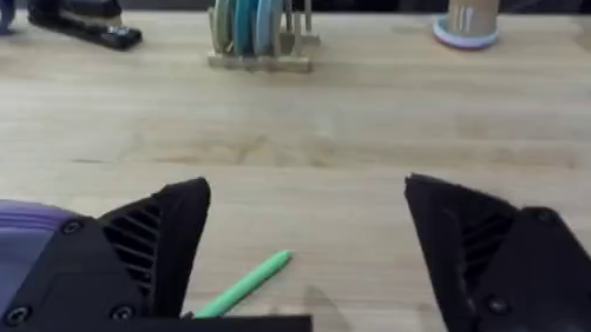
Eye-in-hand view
- quick check: the spot at x=268, y=307 or the spot at x=129, y=221 closer to cam?
- The spot at x=129, y=221
- quick check: the spot at x=317, y=84 or the green pen at x=241, y=285 closer to cam?
- The green pen at x=241, y=285
- quick check: the spot at x=276, y=78 or the spot at x=255, y=240 closer to cam?
- The spot at x=255, y=240
- quick check: the spot at x=523, y=100 or the spot at x=54, y=192 closer to cam?
- The spot at x=54, y=192
- Quick check: how far is the green pen at x=241, y=285 from the spot at x=129, y=221?
- 18 centimetres
- How much is the distance from the spot at x=54, y=192 to the spot at x=523, y=100?
- 48 centimetres
- I'd like to know the distance between the spot at x=317, y=84 and the spot at x=276, y=78.
- 5 centimetres
